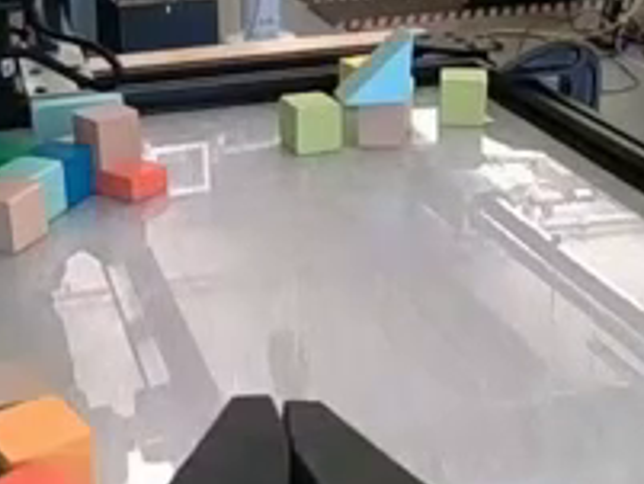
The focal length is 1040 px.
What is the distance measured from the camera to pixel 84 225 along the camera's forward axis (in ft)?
1.933

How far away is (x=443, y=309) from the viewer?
1.659 ft

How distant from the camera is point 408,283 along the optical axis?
0.529m

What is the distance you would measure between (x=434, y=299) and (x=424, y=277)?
0.078 feet

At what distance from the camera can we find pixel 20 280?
1.723 ft

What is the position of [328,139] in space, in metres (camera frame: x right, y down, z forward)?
(0.001, -0.068, 0.703)

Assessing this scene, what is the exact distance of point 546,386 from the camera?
17.58 inches

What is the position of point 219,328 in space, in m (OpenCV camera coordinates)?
(-0.049, 0.041, 0.484)

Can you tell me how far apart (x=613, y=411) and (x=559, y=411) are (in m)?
0.021

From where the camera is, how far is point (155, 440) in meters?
0.400

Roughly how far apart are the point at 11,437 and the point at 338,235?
27.3cm

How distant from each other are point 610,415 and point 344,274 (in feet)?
0.522

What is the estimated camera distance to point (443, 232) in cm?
58.6

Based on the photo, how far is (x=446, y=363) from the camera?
46.0 centimetres

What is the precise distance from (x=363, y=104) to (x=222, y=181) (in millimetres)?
115

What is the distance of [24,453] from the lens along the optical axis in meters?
0.334

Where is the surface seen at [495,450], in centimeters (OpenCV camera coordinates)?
(6.4, 7.9, 40.4)

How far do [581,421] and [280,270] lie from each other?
0.576 ft
